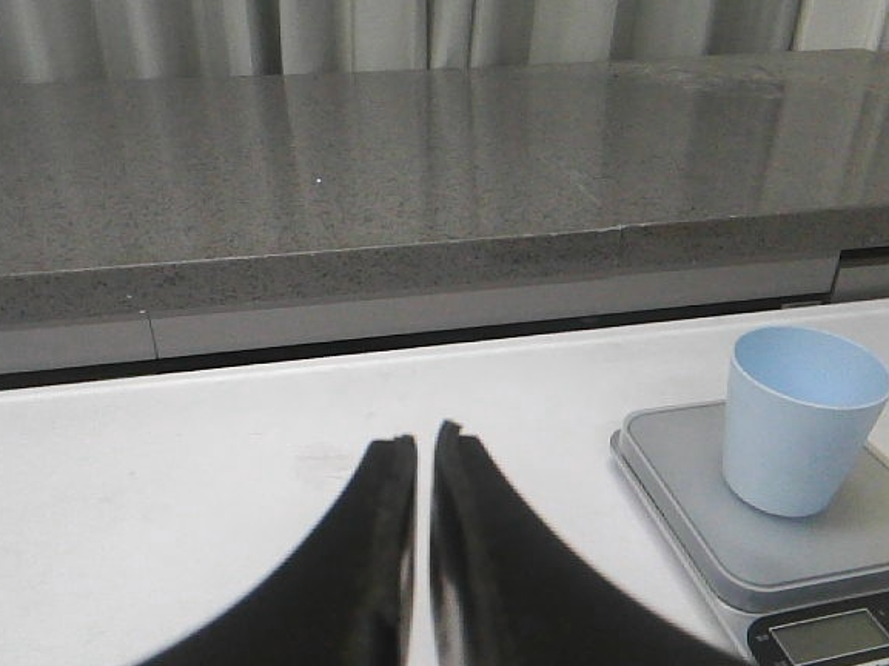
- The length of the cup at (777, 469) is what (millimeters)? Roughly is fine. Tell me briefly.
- I'd put the cup at (777, 469) at 102 mm.
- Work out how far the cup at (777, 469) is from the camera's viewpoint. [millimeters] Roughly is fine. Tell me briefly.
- Looks like 390 mm.
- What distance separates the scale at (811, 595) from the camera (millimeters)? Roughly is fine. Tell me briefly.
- Close to 373 mm.
